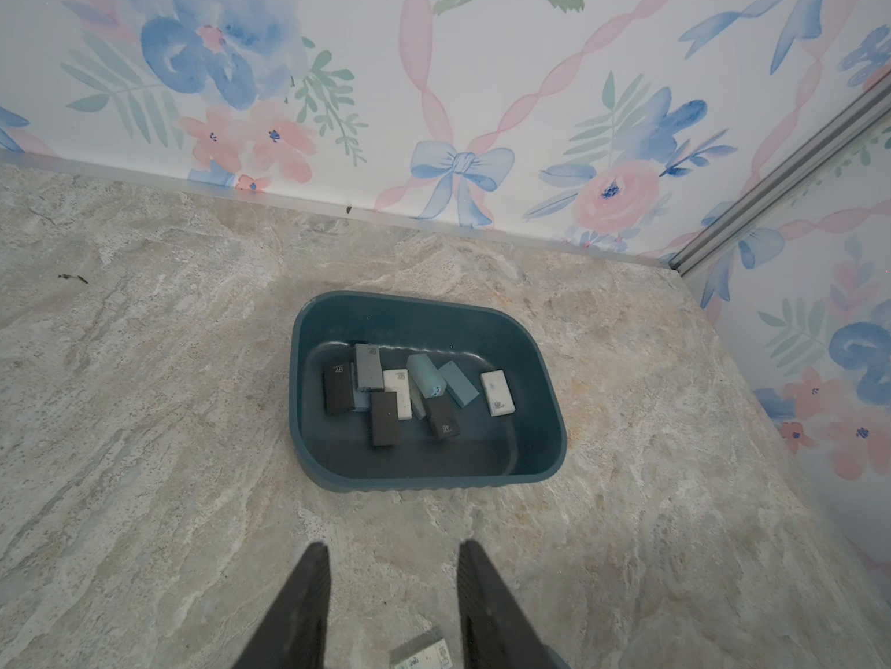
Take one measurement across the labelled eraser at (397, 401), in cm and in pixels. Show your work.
Real span ≈ 4.5 cm
Opposite edges: (394, 370), (400, 419)
Span in pixels = √((400 - 394)² + (419 - 370)²) = 49 px
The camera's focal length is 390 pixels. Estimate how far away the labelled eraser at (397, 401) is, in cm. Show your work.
Distance = focal length · real span / span in pixels = 390 · 4.5 / 49 = 35.8 cm
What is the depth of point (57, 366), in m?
0.309
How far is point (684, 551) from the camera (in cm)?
40.6
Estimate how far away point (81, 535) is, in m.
0.261
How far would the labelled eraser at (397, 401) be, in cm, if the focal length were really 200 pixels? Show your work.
Distance = focal length · real span / span in pixels = 200 · 4.5 / 49 = 18.4 cm
